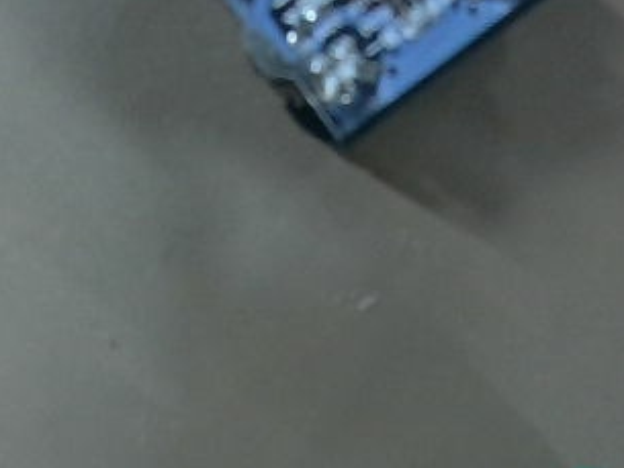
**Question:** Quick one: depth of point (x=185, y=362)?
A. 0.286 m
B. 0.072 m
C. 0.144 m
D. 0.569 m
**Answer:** C. 0.144 m

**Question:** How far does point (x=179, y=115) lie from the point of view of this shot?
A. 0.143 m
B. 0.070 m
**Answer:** A. 0.143 m

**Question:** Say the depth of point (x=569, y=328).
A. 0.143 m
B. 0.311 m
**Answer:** A. 0.143 m

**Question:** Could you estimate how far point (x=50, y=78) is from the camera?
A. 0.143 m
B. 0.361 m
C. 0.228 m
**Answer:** A. 0.143 m

